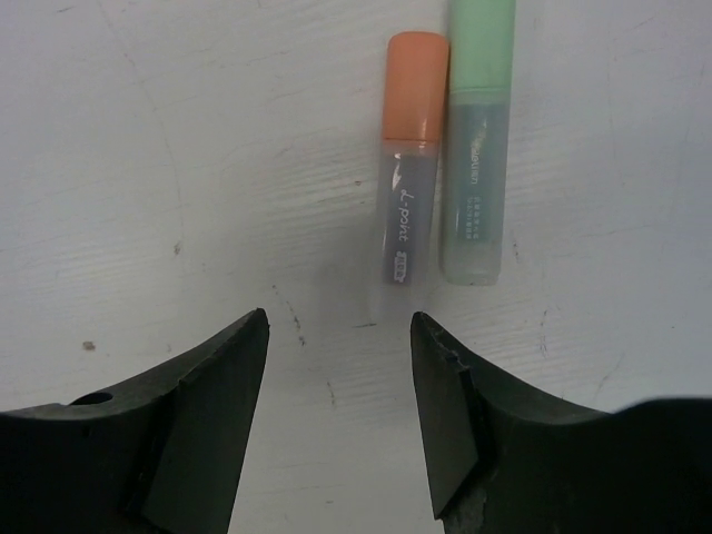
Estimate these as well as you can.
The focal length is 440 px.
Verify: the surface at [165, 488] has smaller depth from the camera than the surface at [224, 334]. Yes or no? Yes
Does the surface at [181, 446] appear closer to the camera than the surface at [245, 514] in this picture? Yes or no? Yes
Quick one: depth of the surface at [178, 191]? 202 mm
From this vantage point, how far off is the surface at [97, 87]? 196 mm
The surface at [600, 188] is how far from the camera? 183 mm
